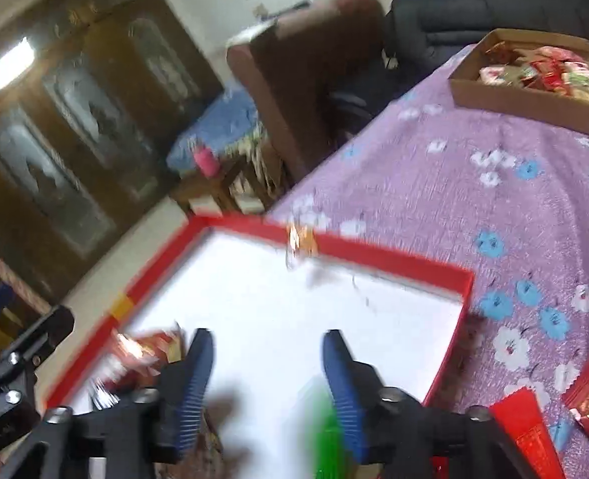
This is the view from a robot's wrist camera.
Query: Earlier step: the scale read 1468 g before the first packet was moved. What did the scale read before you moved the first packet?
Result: The scale read 1468 g.
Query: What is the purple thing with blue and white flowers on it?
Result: It looks like a patterned cloth covering the surface.
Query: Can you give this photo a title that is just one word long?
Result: Sorting
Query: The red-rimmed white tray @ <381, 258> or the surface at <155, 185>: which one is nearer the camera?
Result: The red-rimmed white tray @ <381, 258>.
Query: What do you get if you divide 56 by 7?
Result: Dividing 56 by 7 gives 8.
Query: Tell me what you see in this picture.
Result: Two dark gripper fingers reach over an open container with a white inside and a red edge, set on a flowery cloth, with a brown box of small packets further back and furniture behind.
